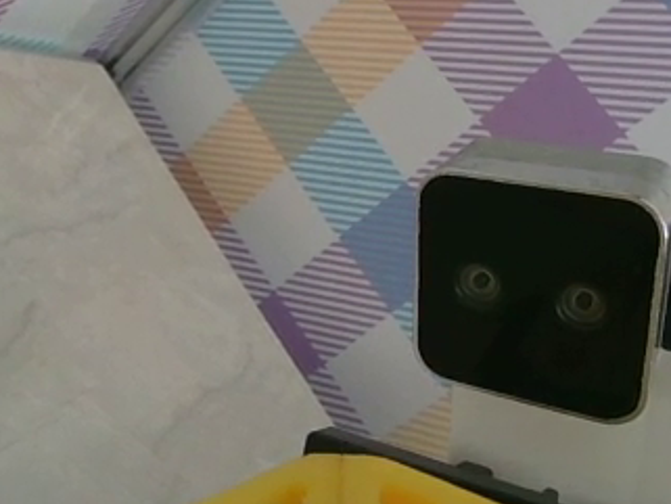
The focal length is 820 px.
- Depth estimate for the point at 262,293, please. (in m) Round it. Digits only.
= 0.84
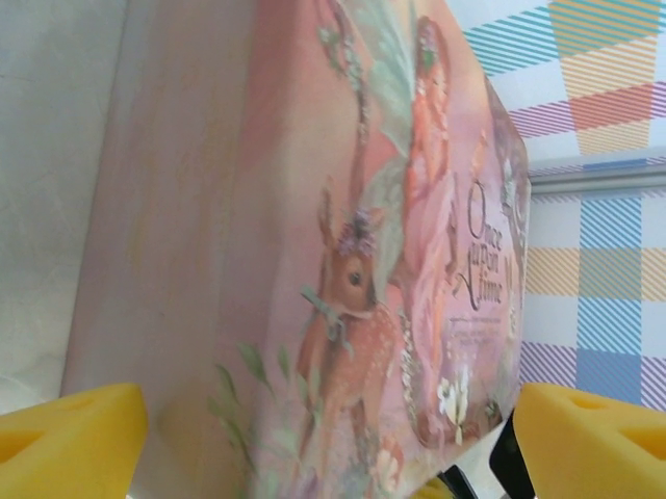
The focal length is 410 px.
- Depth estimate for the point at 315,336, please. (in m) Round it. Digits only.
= 0.10
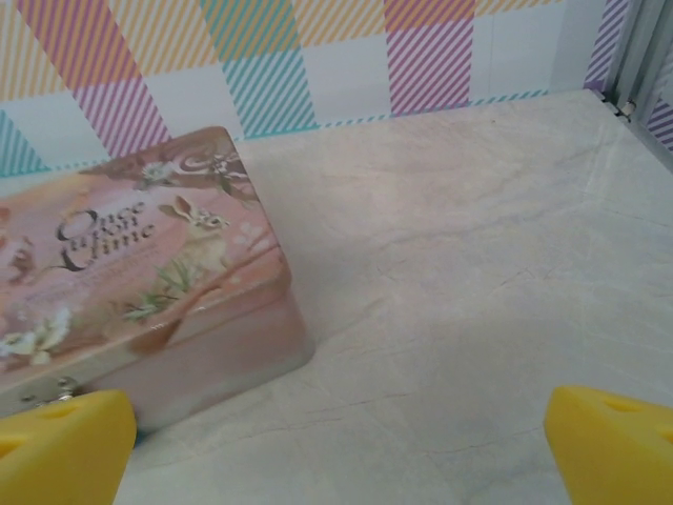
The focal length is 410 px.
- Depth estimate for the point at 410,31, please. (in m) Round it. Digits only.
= 0.42
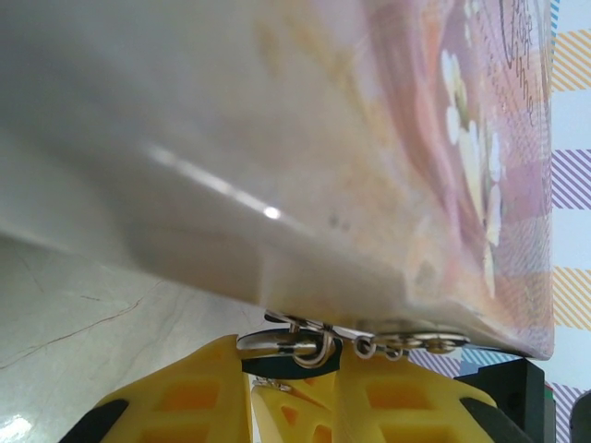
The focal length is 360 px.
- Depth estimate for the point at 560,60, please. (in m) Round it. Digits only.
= 0.54
